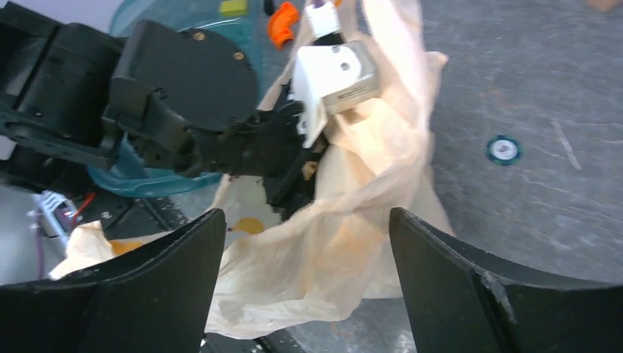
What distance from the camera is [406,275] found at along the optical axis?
4.96 inches

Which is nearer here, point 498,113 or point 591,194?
point 591,194

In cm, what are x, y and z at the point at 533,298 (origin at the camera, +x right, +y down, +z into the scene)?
(3.9, 2.1, 5.5)

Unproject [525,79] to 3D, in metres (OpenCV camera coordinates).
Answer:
(0.283, -0.129, 0.412)

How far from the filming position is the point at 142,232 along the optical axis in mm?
456

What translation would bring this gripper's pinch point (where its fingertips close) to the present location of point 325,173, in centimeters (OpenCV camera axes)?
(1.3, -2.0, 9.3)

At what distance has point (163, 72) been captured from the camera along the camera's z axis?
5.87 inches

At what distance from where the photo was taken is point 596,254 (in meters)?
0.333

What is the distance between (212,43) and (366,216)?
5.02 inches

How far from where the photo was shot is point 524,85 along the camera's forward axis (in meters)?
0.409

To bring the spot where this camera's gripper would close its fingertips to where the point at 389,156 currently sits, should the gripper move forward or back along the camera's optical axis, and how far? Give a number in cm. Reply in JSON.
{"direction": "forward", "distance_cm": 4.7}

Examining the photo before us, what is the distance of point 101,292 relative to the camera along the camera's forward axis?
0.062m

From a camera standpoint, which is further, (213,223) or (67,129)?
(67,129)

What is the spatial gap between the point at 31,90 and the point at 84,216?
0.377 meters

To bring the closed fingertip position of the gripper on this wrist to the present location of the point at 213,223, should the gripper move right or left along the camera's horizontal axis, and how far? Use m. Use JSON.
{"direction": "left", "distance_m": 0.039}

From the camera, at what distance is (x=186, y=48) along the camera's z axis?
0.514ft

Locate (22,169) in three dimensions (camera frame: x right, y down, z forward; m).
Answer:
(-0.348, -0.010, 0.381)

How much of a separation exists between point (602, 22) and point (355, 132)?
1.454ft

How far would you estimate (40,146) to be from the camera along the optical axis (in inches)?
7.53

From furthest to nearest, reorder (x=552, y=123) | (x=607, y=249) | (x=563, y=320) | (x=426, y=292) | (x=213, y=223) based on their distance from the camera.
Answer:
1. (x=552, y=123)
2. (x=607, y=249)
3. (x=213, y=223)
4. (x=426, y=292)
5. (x=563, y=320)

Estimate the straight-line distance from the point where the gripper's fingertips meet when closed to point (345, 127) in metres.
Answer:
0.088

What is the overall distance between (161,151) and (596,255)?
0.432 metres

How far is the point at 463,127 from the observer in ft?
1.340

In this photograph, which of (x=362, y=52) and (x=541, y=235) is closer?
(x=362, y=52)

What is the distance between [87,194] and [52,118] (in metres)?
0.369

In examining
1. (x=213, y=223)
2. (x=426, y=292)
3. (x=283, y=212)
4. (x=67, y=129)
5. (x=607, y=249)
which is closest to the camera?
(x=426, y=292)

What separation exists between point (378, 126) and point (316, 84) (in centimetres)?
4.9
